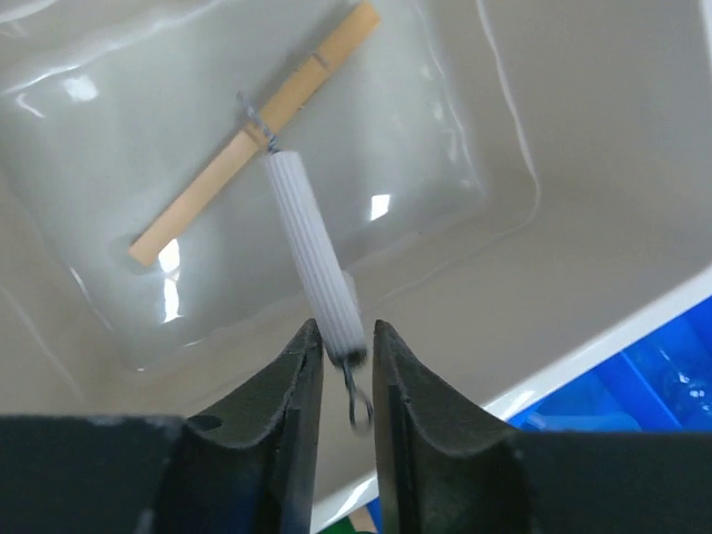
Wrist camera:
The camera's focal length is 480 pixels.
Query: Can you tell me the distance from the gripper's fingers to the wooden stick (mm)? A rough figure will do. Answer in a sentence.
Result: The separation between the fingertips and the wooden stick measures 180mm.
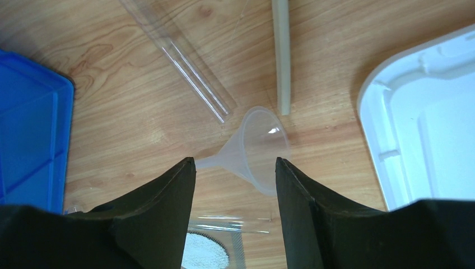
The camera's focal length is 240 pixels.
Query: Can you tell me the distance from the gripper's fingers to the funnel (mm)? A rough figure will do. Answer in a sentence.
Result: The separation between the fingertips and the funnel measures 57mm.
